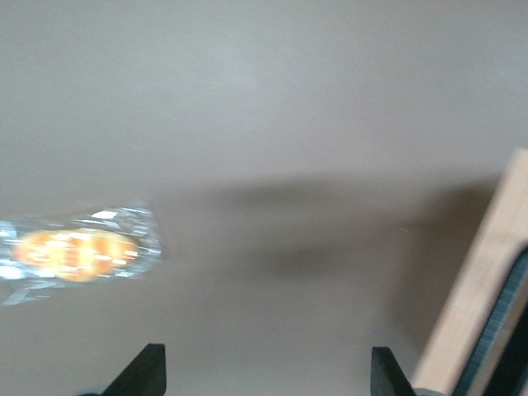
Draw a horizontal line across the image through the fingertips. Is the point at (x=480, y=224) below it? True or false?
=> false
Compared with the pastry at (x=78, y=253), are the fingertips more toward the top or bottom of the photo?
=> bottom
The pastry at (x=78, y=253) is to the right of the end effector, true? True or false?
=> false
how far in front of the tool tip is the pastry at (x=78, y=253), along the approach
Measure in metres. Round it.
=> 0.24
